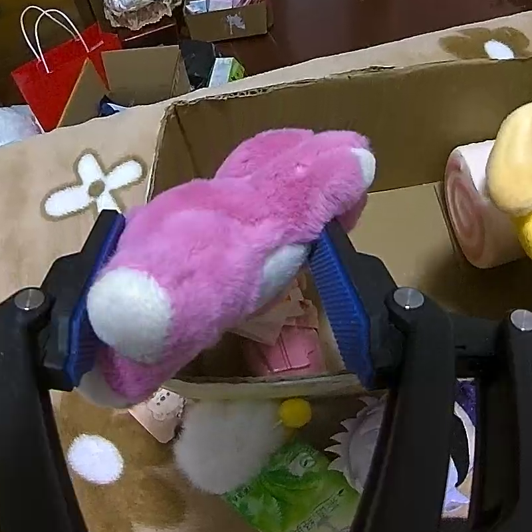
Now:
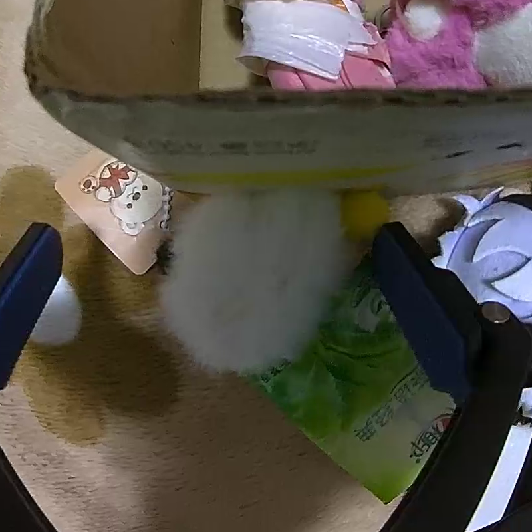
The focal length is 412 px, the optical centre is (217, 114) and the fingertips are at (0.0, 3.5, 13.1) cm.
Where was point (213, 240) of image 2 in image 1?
[202, 425]
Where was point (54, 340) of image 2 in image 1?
[99, 480]
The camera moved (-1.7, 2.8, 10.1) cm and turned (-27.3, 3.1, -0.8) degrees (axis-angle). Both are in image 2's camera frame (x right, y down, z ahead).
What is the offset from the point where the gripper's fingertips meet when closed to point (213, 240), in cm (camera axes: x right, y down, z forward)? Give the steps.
Same point in image 1: (202, 425)
Lens distortion: too large to triangulate
Estimated depth: about 10.3 cm
Right of the camera = (x - centre x) * depth / focal length = (213 - 217) * 10.3 / 412 = -0.1 cm
Down from the camera = (y - centre y) * depth / focal length = (240 - 114) * 10.3 / 412 = 3.2 cm
Offset = (right, down, depth) - fingertips = (-0.1, 3.2, 10.3) - (0.0, 3.5, 13.1) = (-0.1, -0.3, -2.8) cm
Between the fingers? maybe
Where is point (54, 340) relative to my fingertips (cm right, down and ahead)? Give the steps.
Same point in image 1: (99, 480)
Lens distortion: too large to triangulate
Estimated depth: about 13.6 cm
Right of the camera: about -6.5 cm
Down from the camera: about 9.0 cm
Offset = (right, down, depth) - fingertips = (-6.5, 9.0, 13.6) - (0.0, 3.5, 13.1) = (-6.5, 5.5, 0.5) cm
Between the fingers? no
